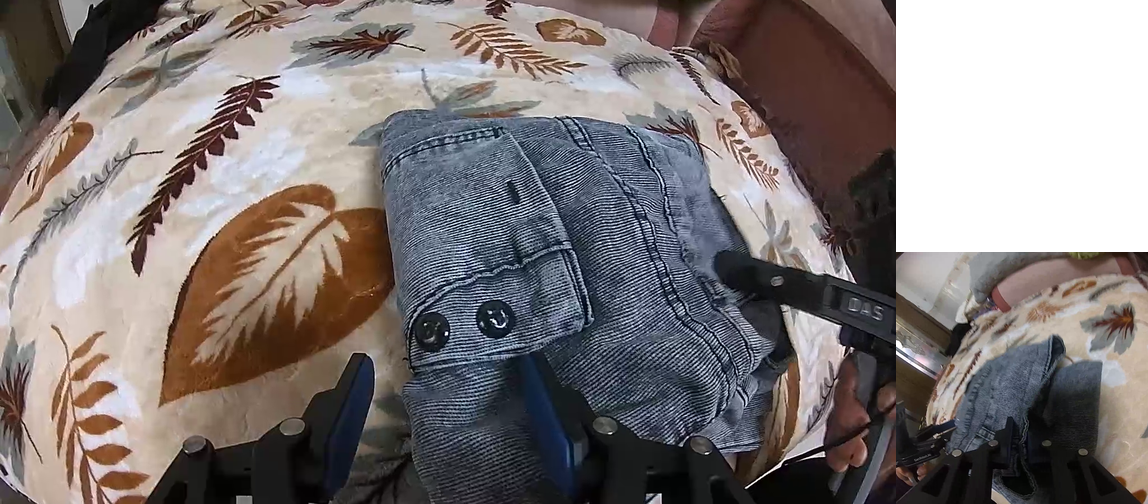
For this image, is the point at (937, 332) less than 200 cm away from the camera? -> yes
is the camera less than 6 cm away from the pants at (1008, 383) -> no
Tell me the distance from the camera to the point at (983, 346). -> 45.5 cm
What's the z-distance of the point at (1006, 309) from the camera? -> 60.6 cm
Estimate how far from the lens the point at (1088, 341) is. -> 17.2 cm
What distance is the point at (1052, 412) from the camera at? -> 10.8 cm
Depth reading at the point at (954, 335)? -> 77.9 cm
